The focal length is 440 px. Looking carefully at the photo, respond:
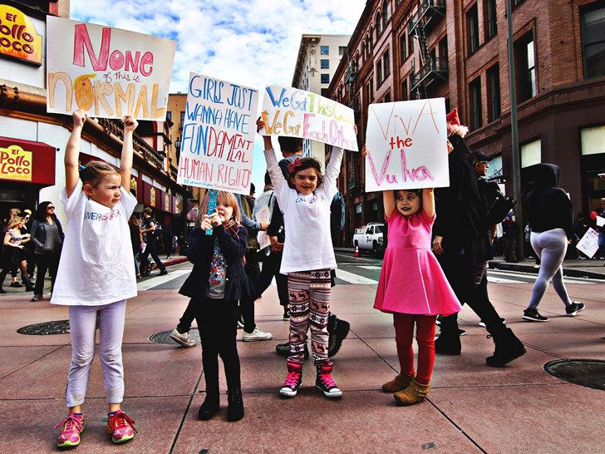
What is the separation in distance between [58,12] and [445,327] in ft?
59.1

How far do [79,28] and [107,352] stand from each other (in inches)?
94.4

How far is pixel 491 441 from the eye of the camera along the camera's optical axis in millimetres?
2339

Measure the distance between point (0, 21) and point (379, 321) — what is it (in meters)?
16.3

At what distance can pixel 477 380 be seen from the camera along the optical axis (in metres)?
3.29

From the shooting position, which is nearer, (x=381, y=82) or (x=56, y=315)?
(x=56, y=315)

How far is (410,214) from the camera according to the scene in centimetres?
316

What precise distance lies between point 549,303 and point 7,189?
16.0 meters

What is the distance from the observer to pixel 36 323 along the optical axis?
5536 mm

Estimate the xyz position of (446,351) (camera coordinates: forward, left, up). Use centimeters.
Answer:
(409, -130, -112)

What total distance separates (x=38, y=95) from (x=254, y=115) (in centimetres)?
1490

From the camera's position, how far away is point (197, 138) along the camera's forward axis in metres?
3.31

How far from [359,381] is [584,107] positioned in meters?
18.5

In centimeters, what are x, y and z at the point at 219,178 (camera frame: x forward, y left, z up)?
(326, 62, 36)

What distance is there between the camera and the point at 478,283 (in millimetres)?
3881

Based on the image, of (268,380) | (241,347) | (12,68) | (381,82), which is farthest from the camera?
(381,82)

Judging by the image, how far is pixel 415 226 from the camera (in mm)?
3112

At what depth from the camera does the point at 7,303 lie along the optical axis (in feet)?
24.0

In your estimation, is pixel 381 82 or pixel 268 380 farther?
pixel 381 82

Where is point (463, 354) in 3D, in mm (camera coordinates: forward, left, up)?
(4021, -1418, -1131)

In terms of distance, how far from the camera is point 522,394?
2999mm

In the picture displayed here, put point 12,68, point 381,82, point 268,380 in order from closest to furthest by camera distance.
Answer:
1. point 268,380
2. point 12,68
3. point 381,82

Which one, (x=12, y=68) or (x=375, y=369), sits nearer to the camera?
(x=375, y=369)
